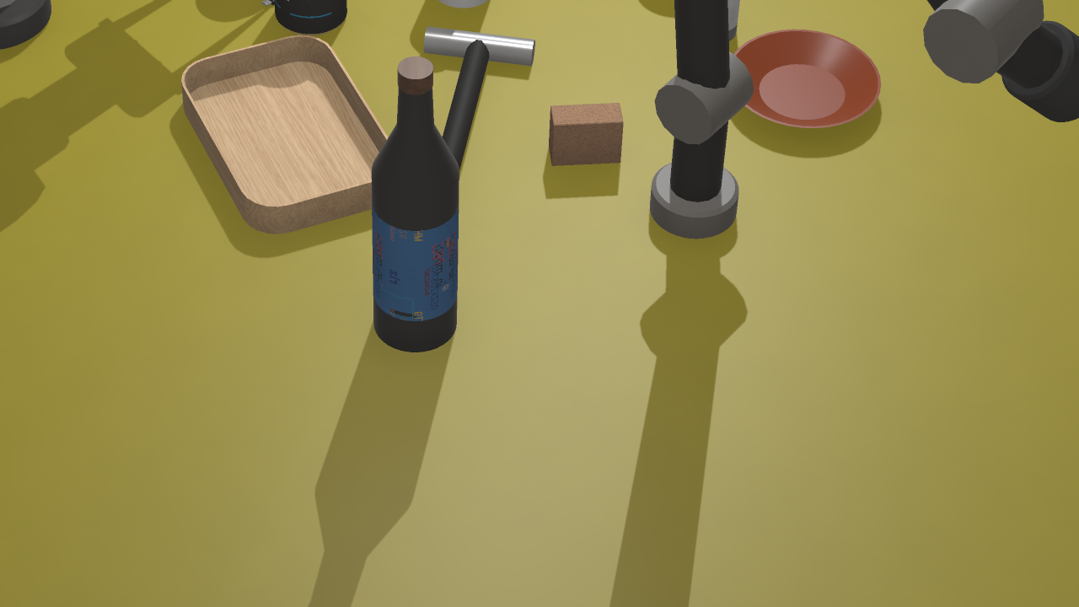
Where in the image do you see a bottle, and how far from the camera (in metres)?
(415, 222), 2.314 metres

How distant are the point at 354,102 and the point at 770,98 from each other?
417 mm

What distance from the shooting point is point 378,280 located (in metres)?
2.386

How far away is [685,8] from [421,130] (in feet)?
0.922

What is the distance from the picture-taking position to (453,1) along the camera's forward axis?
9.117 ft

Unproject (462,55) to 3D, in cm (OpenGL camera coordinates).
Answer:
(-7.8, 25.1, -271.4)

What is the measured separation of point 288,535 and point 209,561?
2.79 inches

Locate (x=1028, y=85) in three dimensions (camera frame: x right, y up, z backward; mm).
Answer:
(371, 165, -2035)

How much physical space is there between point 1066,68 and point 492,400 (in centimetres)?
62.8

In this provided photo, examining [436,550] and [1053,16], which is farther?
[1053,16]

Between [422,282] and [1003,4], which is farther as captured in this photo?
[422,282]

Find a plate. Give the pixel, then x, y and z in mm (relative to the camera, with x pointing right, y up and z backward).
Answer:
[808,78], at (272, 227, -2714)

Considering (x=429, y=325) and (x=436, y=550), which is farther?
(x=429, y=325)

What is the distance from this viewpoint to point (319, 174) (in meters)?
2.589

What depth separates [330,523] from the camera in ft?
7.475

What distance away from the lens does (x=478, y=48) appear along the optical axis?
2.697 metres

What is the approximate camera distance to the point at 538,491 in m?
2.312

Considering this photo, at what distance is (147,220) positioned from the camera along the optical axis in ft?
8.329

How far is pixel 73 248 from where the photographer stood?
8.230 ft
